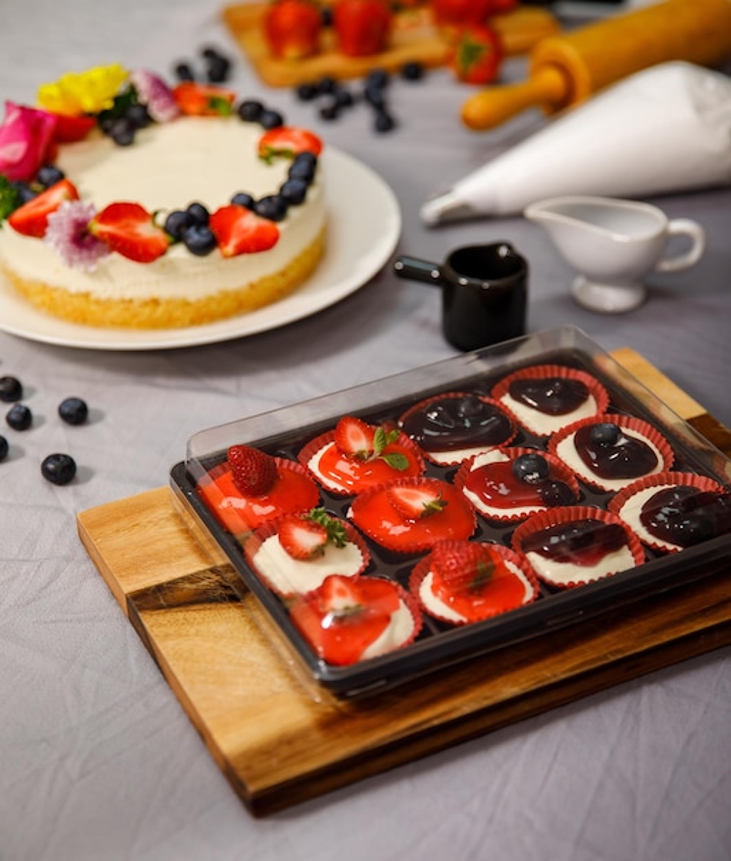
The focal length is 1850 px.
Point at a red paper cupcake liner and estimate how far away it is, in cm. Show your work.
Location: (570, 517)
Edges: (513, 532), (639, 539)
Apparent size = √((639 − 513)² + (539 − 532)²) = 126 px
Physical size ≈ 5.4 cm
Depth = focal length × physical size ÷ apparent size = 1850 × 5.4 ÷ 126 = 79.3 cm
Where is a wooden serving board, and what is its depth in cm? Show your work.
Location: (386, 724)
Edges: (155, 658), (727, 641)
Apparent size = √((727 − 155)² + (658 − 641)²) = 572 px
Physical size ≈ 23.3 cm
Depth = focal length × physical size ÷ apparent size = 1850 × 23.3 ÷ 572 = 75.4 cm
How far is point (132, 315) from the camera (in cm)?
96.5
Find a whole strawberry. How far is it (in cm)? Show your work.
Location: (477, 55)
Edges: (473, 83), (482, 25)
Apparent size = √((482 − 473)² + (83 − 25)²) = 59 px
Physical size ≈ 4.0 cm
Depth = focal length × physical size ÷ apparent size = 1850 × 4.0 ÷ 59 = 125.4 cm
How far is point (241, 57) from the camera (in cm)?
134.0
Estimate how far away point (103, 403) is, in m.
0.95
